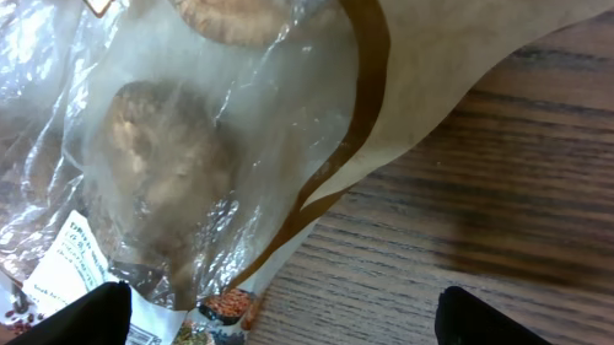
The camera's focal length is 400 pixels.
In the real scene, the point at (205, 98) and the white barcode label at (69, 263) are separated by 6.8 centimetres, point to point.
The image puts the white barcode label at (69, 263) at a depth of 11.7 centimetres.
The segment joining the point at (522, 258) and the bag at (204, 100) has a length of 9.0 centimetres.
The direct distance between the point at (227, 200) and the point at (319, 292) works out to 4.5 centimetres.
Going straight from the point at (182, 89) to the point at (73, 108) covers 3.9 centimetres.
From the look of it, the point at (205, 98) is 9.7 centimetres from the camera.
